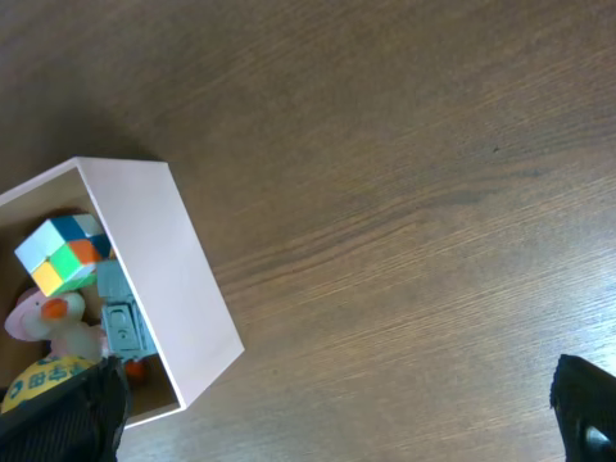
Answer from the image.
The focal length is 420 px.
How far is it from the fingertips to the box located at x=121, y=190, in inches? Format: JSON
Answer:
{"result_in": 10.3}
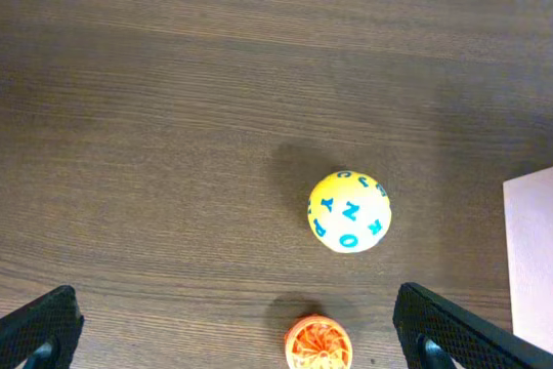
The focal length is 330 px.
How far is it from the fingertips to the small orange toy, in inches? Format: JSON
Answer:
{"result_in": 7.7}
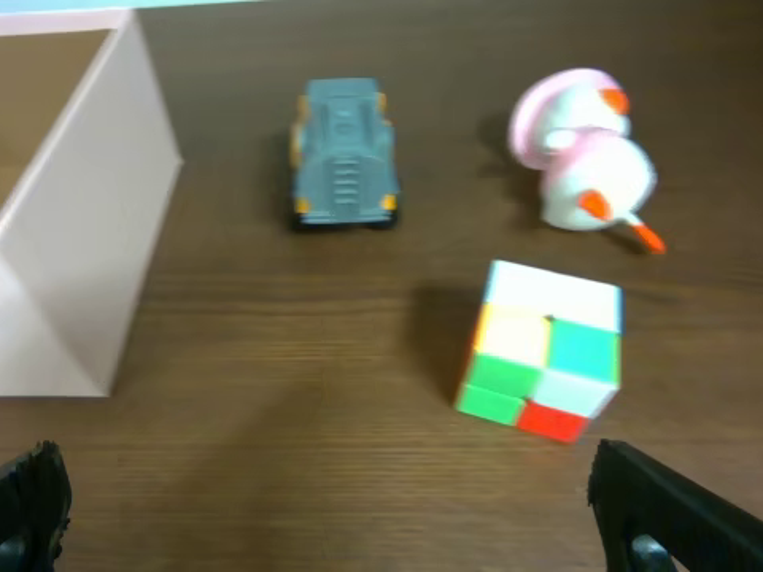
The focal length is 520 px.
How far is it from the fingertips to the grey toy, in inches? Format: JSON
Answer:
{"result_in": 7.8}
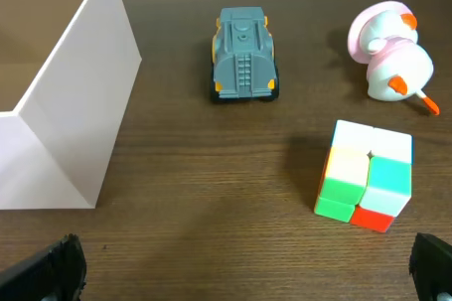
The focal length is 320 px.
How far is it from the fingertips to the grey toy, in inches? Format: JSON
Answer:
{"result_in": 7.5}
